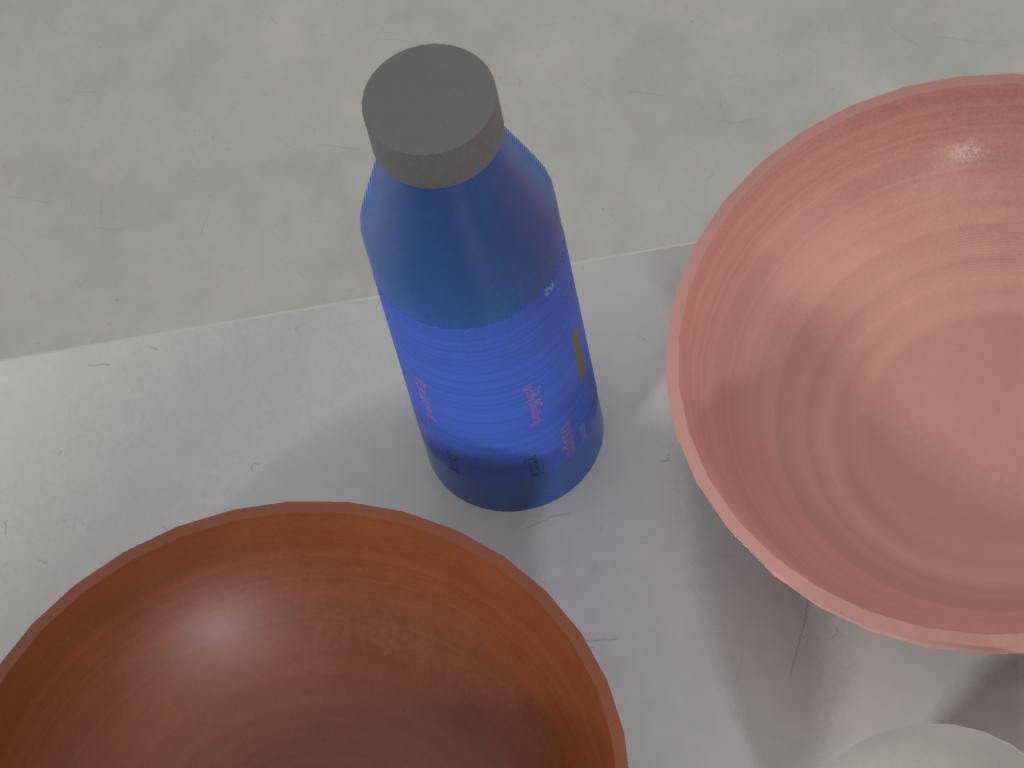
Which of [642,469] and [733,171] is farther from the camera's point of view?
[733,171]

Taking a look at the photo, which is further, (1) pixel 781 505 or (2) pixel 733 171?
(2) pixel 733 171

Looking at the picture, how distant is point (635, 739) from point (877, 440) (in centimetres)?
9.9

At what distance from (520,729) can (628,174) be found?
1.015m

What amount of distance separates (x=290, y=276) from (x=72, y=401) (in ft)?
2.976

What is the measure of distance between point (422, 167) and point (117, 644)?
154mm

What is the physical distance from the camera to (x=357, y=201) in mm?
1847

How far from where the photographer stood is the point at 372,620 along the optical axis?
0.855m

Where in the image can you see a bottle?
(476, 285)

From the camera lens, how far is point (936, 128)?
895mm

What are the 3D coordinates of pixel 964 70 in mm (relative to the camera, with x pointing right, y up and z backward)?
(236, 163, -1840)

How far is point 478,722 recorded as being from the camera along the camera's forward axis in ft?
2.777

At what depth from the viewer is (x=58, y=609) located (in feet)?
2.743

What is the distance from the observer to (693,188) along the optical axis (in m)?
1.824

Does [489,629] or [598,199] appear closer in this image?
[489,629]

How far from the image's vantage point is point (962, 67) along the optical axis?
6.041ft

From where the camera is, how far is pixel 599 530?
883 millimetres

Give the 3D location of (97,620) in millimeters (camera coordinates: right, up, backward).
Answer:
(-99, -57, -845)
